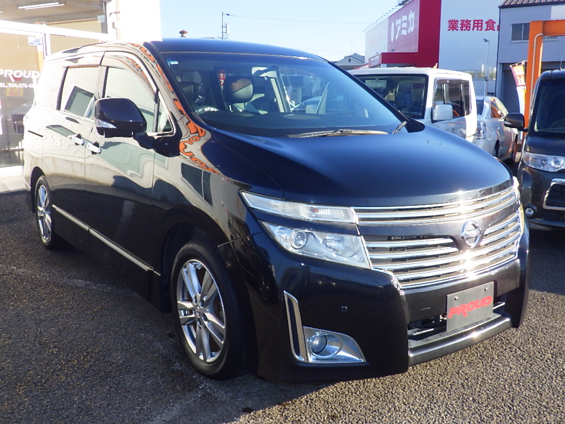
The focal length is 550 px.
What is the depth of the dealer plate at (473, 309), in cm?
248.2
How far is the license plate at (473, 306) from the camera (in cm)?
248.2
